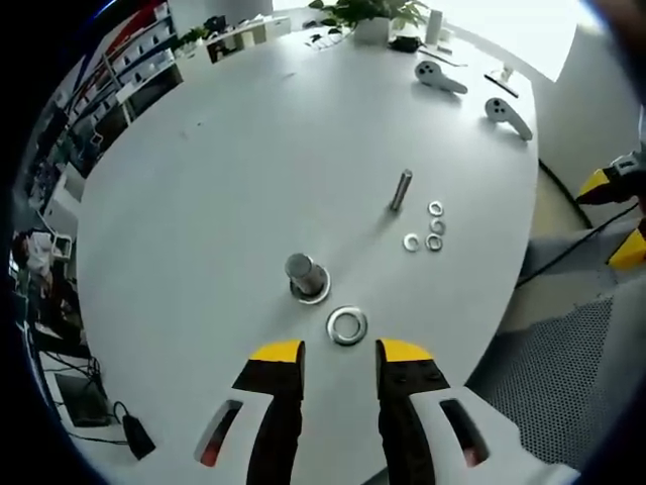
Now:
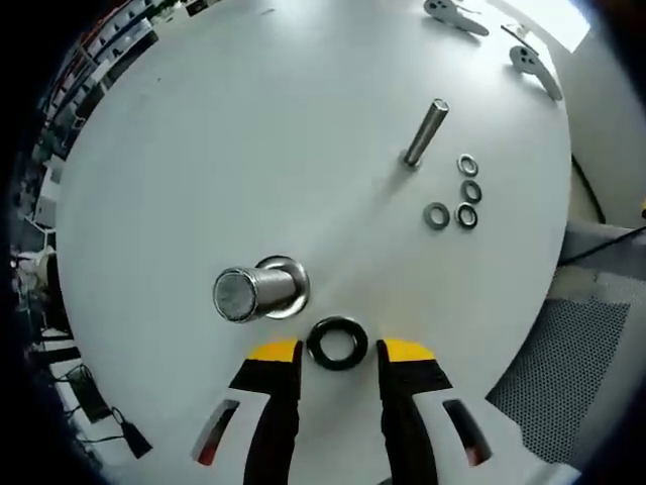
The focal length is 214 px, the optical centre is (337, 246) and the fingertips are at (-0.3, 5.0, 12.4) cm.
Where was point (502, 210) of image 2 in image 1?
[464, 240]
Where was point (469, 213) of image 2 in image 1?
[436, 241]
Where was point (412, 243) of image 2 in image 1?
[393, 263]
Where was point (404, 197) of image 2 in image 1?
[389, 232]
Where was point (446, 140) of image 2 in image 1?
[420, 191]
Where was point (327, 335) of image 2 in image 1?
[340, 319]
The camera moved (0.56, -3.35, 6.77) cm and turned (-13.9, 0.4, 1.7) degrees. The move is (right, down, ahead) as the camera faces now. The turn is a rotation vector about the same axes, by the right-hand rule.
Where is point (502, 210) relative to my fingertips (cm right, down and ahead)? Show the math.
In image 1: (464, 240)
Lens distortion: too large to triangulate
Depth by eye ≈ 13.1 cm
Right of the camera ≈ 13.1 cm
Down from the camera ≈ -2.8 cm
Offset = (right, down, depth) - fingertips = (13.1, -2.8, 13.1) - (-0.3, 5.0, 12.4) = (13.4, -7.8, 0.7) cm
Between the fingers? no
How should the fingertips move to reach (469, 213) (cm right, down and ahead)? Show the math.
In image 1: (436, 241)
Lens distortion: too large to triangulate
Depth by eye ≈ 13.1 cm
Right of the camera ≈ 9.5 cm
Down from the camera ≈ -2.4 cm
Offset = (right, down, depth) - fingertips = (9.5, -2.4, 13.1) - (-0.3, 5.0, 12.4) = (9.8, -7.4, 0.7) cm
Between the fingers? no
